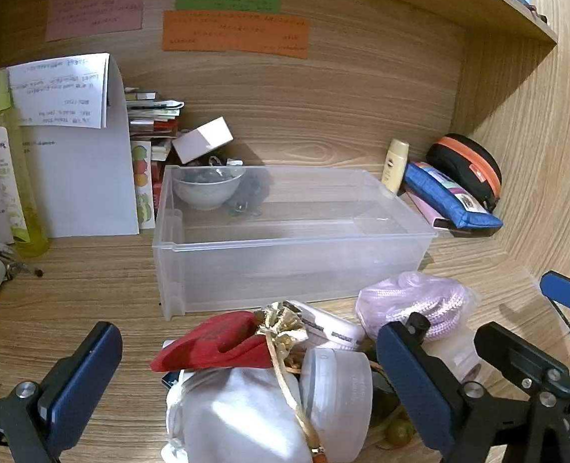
### Tell which is farther away: pixel (130, 358) or pixel (189, 117).
pixel (189, 117)

### between pixel (401, 202) and pixel (385, 167) which is further from camera
pixel (385, 167)

### Calculate the distance from pixel (189, 117) to pixel (5, 334).
38.7cm

### Is pixel (5, 334) out past 7cm from the camera? Write 1 for yes and 0 for no.
1

